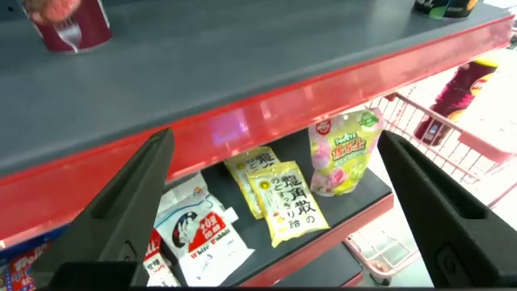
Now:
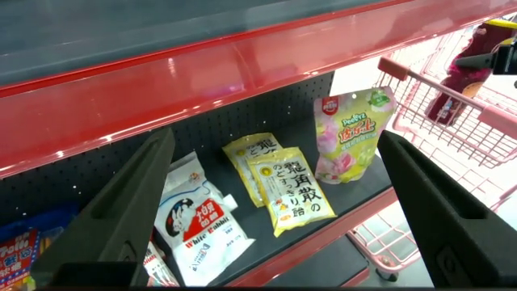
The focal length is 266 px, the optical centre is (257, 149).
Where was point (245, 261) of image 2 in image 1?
[245, 270]
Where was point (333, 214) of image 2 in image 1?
[326, 226]
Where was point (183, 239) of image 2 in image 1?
[188, 250]
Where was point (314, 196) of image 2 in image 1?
[309, 209]
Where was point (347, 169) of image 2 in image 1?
[340, 183]
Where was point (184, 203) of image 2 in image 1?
[189, 216]
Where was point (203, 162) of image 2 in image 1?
[206, 176]
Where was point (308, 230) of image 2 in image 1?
[306, 240]
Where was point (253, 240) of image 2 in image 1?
[252, 250]
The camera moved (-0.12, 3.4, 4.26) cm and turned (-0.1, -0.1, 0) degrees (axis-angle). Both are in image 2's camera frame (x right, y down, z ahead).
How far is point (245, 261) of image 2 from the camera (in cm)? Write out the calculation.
Same point in image 1: (245, 270)
Lens distortion: small
Corrected for the turn = (245, 270) rotated by (0.1, 0.1, 0) degrees = (245, 269)
Disparity in y = 269 - 261 = 8 px, too small to triangulate
Depth by eye ~ 47.1 cm
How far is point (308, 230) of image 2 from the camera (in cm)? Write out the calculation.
Same point in image 1: (306, 240)
Lens distortion: small
Corrected for the turn = (306, 240) rotated by (0.1, 0.1, 0) degrees = (306, 240)
Disparity in y = 240 - 230 = 10 px
Pixels from centre = 240 - 149 = 91 px
Depth = (focal length * move down - pixels from centre * move ahead) / disparity = (266 * 3.4 - 91 * 4.26) / 10 = (904.4 - 387.66) / 10 = 516.74 / 10 = 51.7 cm
